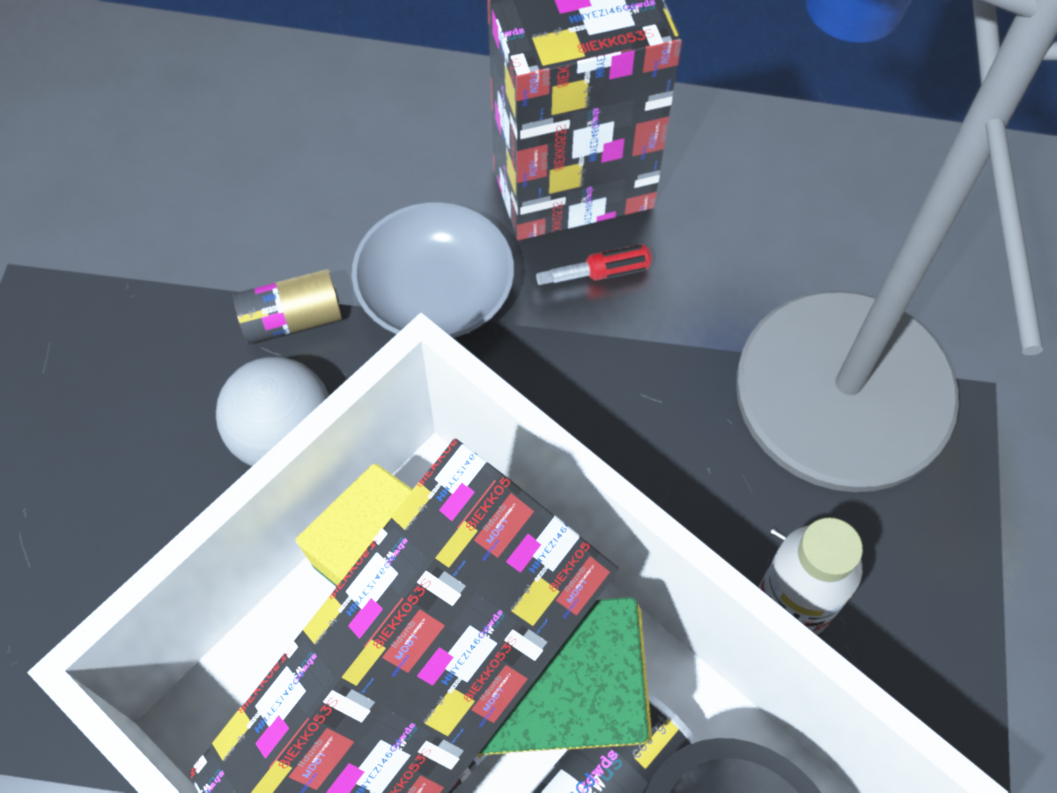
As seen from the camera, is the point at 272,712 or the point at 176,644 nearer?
the point at 272,712

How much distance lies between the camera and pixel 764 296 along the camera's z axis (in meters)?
0.807

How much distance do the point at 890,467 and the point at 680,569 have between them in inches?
7.46

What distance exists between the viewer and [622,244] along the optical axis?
0.825 m

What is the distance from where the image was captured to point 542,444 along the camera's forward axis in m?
0.632

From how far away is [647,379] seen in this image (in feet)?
2.550

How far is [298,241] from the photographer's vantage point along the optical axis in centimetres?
82.5

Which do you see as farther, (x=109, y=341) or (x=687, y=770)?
(x=109, y=341)

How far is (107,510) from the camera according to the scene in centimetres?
73.7

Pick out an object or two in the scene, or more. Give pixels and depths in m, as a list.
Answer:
- screwdriver (603, 265): 0.798 m
- bowl (432, 269): 0.808 m

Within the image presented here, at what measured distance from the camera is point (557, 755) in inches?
26.46

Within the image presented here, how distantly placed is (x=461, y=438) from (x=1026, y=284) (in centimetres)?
34.3

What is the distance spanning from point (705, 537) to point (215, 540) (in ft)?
0.937

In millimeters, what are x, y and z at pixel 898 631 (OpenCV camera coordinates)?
(211, 134, 706)

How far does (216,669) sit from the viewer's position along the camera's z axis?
0.692 meters

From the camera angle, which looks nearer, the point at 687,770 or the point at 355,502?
the point at 687,770

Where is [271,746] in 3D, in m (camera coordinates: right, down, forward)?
(-0.103, 0.141, 0.497)

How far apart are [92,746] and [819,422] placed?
0.456 metres
